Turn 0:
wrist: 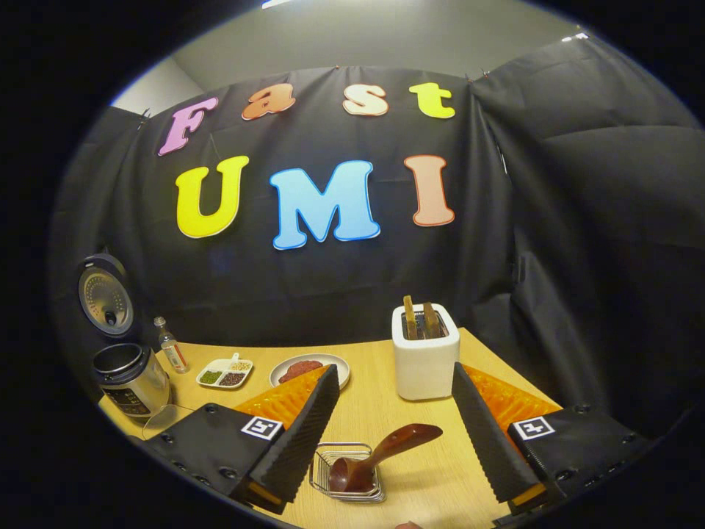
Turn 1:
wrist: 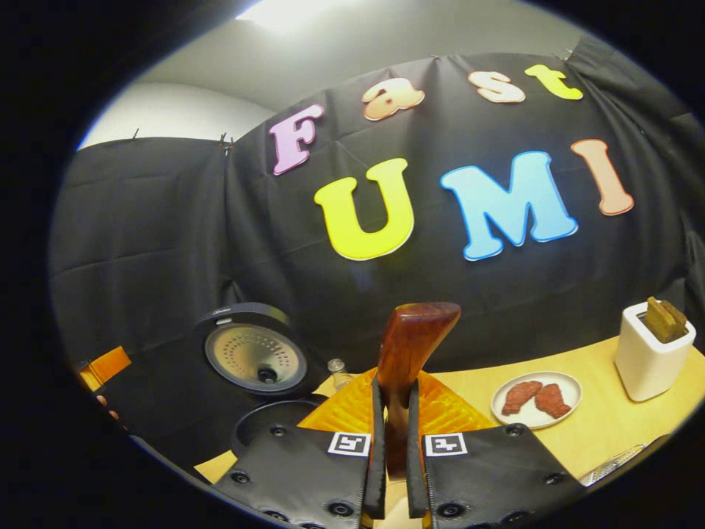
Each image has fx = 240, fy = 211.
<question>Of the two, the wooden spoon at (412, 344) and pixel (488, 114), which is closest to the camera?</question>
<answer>the wooden spoon at (412, 344)</answer>
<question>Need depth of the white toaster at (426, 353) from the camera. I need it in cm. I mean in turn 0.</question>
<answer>35.0 cm</answer>
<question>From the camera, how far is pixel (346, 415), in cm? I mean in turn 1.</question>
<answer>8.4 cm</answer>
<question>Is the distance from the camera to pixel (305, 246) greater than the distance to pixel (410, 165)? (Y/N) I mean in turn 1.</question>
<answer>Y</answer>
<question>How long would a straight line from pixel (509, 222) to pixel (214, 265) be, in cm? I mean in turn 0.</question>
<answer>118.0 cm</answer>
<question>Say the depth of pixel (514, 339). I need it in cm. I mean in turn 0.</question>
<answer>75.0 cm</answer>
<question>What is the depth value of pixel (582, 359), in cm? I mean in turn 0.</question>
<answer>40.2 cm</answer>
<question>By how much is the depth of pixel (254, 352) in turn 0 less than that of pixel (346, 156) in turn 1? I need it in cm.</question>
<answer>12.8 cm</answer>
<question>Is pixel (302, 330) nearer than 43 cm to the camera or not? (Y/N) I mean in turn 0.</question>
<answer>N</answer>
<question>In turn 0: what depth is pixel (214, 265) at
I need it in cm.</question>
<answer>78.6 cm</answer>
